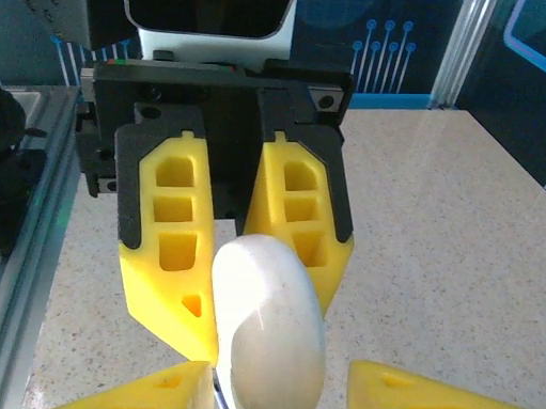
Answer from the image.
Question: In this image, which is closer: point 489,74 or point 33,186?
Answer: Point 33,186, I think.

Question: How far is point 489,74 away from point 0,227? (Unit: cm)
Answer: It comes to 83.4 centimeters.

Question: camera to point 324,407 distance pls
(Unit: cm)
Answer: Maybe 36.7 centimeters.

Question: Guess how far point 478,354 is from the lens. (Unit: cm)
Answer: 42.1 centimeters from the camera.

Question: Tell me how far into the scene point 72,71 sits, measured from the camera. (Unit: cm)
Answer: 75.8 centimeters.

Question: Give the depth of point 373,295 relative to the camera. (Unit: cm)
Answer: I'd say 46.8 centimeters.

Question: Point 0,227 is how far from the camera? (Unit: cm)
Answer: About 47.8 centimeters from the camera.

